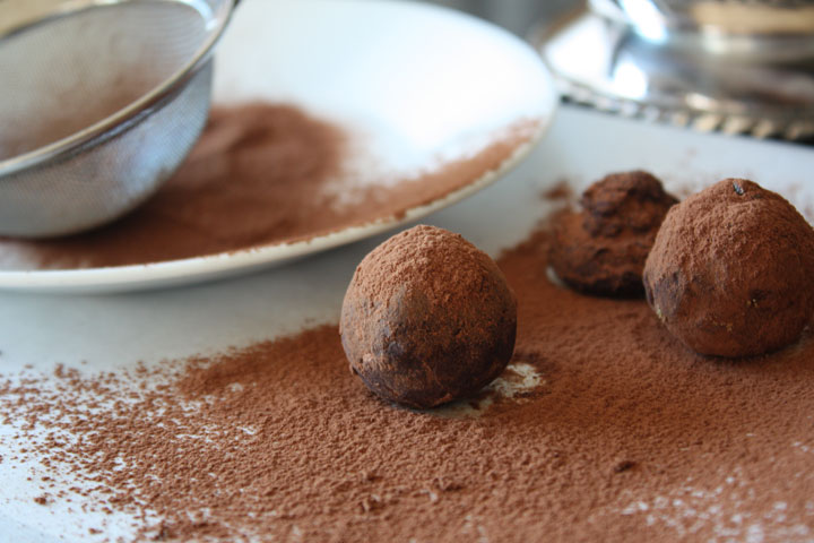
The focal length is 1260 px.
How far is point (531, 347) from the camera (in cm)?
22.8
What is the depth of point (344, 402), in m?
0.215
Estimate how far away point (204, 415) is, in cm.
21.5
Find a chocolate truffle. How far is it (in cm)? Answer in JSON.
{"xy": [429, 318], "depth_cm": 20.3}
